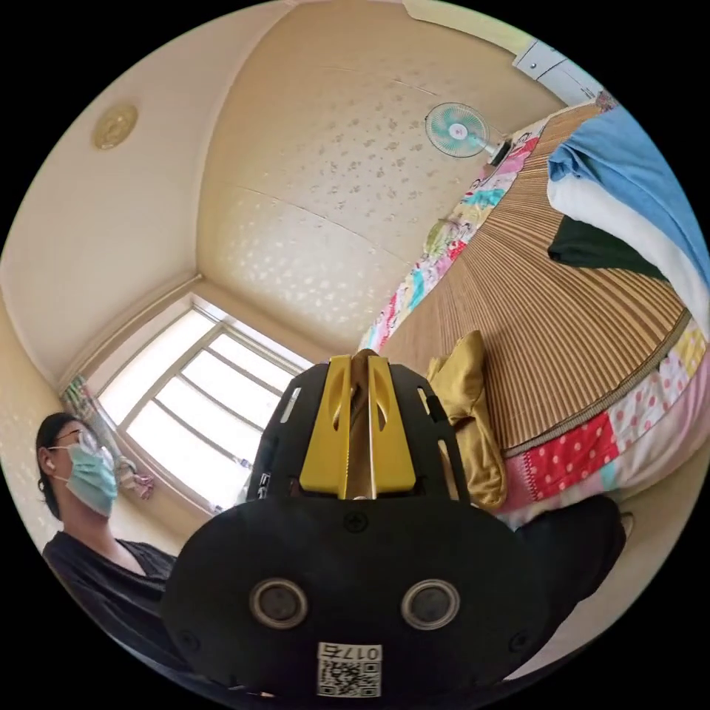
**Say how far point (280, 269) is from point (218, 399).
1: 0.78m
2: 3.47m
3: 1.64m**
3: 1.64m

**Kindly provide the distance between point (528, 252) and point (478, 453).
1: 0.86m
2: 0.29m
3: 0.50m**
3: 0.50m

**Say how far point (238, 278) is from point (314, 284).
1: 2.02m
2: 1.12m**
2: 1.12m

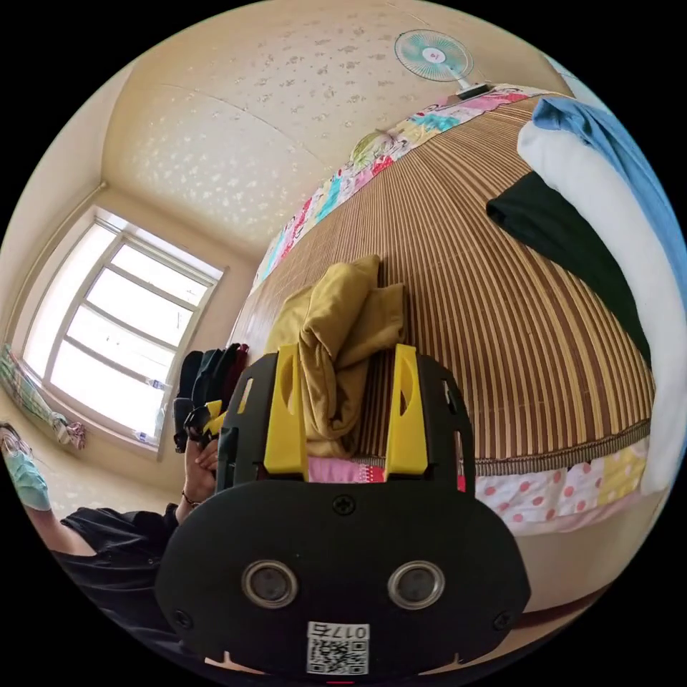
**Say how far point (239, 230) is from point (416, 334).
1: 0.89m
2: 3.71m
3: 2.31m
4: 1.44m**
3: 2.31m

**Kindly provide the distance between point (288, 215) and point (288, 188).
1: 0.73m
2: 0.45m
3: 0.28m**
3: 0.28m

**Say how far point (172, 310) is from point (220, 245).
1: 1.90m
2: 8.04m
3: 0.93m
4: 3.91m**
3: 0.93m

